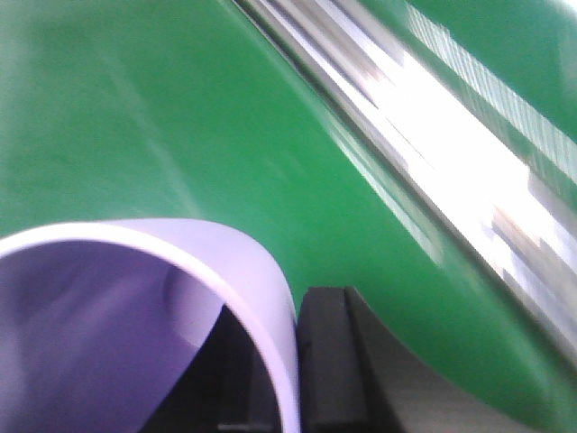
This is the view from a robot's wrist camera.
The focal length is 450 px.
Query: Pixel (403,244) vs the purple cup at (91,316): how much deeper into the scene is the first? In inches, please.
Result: 7.4
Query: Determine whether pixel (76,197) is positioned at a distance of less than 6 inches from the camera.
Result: no
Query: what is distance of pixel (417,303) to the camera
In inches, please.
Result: 11.7
